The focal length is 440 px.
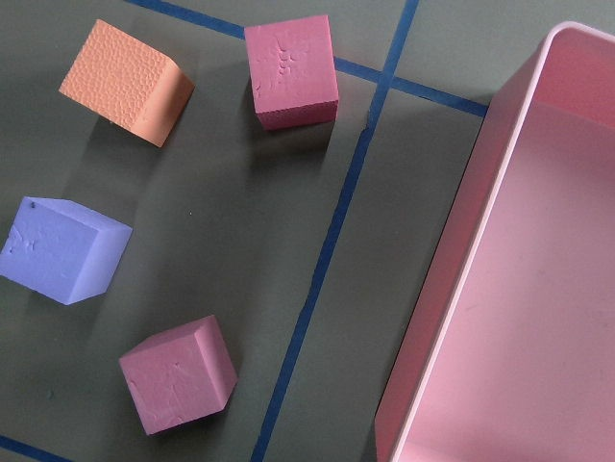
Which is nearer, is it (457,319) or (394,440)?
(394,440)

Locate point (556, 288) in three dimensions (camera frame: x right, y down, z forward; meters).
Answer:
(0.203, 0.048, 0.364)

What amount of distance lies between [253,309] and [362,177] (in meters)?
0.14

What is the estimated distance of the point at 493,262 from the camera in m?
0.36

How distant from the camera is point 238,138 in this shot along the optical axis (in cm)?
37.1

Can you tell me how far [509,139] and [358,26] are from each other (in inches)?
6.74

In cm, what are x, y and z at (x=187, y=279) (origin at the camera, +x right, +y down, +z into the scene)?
(-10.2, 4.2, 37.5)

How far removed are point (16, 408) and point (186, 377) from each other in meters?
0.18

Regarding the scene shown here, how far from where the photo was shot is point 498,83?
36.4cm

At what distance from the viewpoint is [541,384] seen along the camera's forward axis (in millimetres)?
365

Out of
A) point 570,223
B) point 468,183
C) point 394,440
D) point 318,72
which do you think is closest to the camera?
point 394,440

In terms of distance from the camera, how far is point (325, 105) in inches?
12.58

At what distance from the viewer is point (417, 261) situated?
14.51 inches

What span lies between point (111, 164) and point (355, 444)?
0.31m

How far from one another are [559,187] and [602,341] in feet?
0.43

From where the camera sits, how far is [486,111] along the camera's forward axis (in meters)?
0.36

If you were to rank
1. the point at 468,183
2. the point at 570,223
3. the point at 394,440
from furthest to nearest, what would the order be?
the point at 570,223 > the point at 468,183 > the point at 394,440

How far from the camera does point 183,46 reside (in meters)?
0.37

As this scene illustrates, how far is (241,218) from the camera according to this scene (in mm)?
372

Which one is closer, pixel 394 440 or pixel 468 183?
pixel 394 440

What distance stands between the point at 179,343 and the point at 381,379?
6.64 inches

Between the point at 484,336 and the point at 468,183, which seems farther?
the point at 484,336

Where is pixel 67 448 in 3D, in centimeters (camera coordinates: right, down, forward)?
(-20.7, 18.8, 38.0)
